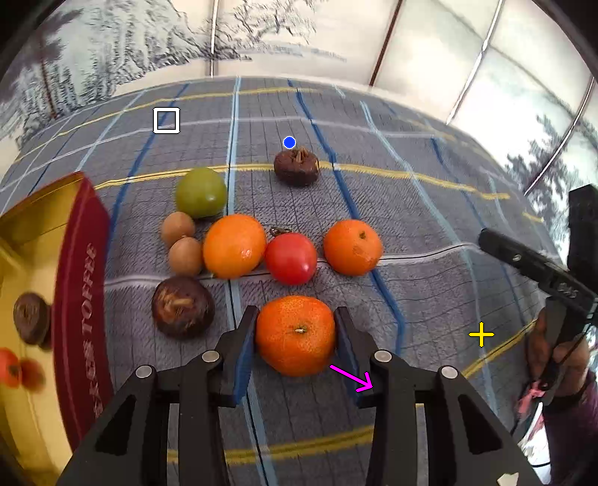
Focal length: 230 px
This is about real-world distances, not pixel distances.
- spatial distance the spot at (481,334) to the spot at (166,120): 430 millimetres
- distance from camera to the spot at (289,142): 231 millimetres
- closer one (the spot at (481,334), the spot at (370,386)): the spot at (370,386)
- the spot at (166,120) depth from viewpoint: 234 millimetres
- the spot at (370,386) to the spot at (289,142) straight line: 237 millimetres
